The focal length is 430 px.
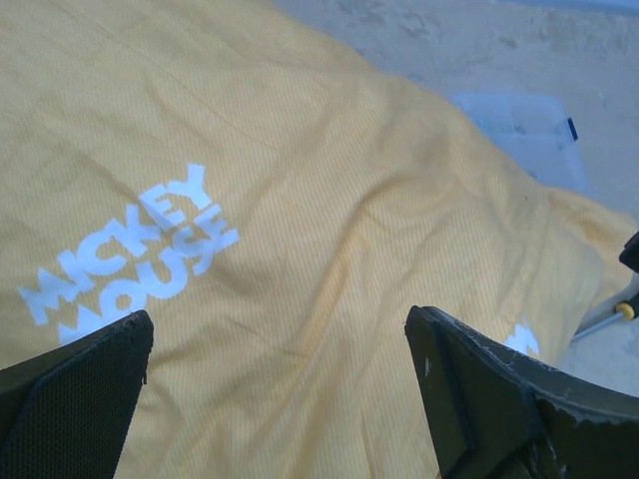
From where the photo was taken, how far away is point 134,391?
0.13m

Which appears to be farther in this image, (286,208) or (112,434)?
(286,208)

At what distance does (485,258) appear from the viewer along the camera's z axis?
25.0 cm

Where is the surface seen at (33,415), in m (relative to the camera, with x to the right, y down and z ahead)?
(-0.053, 0.033, 0.078)

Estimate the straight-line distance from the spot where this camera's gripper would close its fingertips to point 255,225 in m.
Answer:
0.09

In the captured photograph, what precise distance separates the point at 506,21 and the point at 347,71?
1.307 feet

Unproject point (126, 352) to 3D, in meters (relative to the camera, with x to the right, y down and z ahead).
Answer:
(-0.055, 0.032, 0.120)

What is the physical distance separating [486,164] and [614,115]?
0.37m

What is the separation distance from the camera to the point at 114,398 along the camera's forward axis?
0.11 m

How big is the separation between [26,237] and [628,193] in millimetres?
591

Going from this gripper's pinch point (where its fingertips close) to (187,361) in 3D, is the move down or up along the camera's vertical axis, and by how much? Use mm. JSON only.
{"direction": "down", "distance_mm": 36}

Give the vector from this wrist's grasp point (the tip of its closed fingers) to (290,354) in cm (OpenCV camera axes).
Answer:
(-0.4, 3.2, 6.7)

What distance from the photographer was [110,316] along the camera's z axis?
0.718ft

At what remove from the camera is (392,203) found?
24.5cm

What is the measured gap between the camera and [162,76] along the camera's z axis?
240 millimetres

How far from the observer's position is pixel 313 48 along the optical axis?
11.44 inches

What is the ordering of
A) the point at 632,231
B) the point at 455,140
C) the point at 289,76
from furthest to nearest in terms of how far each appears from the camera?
the point at 632,231 > the point at 455,140 > the point at 289,76

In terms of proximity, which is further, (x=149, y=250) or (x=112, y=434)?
(x=149, y=250)

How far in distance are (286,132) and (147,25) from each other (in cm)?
10.4

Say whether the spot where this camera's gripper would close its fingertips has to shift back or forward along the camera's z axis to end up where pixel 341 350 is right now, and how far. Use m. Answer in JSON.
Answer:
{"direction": "forward", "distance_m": 0.069}

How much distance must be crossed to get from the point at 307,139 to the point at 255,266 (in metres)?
0.08

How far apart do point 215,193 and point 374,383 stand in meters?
0.13

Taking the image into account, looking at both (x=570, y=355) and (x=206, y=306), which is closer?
(x=206, y=306)

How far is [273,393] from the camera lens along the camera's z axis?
0.695 ft

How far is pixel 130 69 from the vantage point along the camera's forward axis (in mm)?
237

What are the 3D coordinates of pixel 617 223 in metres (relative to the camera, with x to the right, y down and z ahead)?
(0.279, -0.015, 0.404)

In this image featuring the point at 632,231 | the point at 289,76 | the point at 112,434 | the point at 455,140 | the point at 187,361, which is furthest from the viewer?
the point at 632,231
